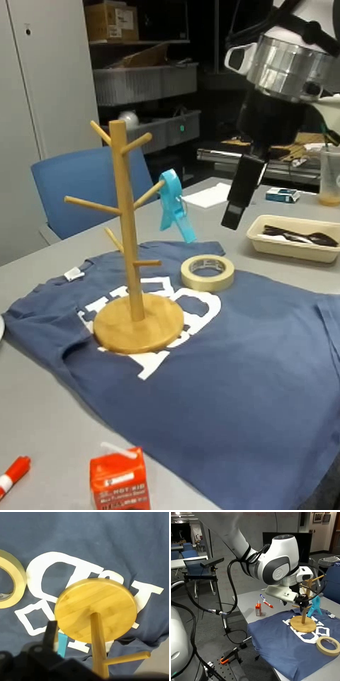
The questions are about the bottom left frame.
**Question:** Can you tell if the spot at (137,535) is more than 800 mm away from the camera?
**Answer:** Nope

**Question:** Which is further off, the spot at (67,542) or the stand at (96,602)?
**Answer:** I'd go with the stand at (96,602).

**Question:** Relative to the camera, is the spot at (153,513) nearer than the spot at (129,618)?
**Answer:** Yep

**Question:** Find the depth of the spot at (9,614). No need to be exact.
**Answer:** About 440 mm from the camera.

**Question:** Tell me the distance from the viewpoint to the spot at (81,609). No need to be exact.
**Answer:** Close to 415 mm.

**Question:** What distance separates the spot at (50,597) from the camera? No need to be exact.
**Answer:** Its depth is about 413 mm.

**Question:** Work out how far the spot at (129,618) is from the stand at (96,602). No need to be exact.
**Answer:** About 77 mm apart.

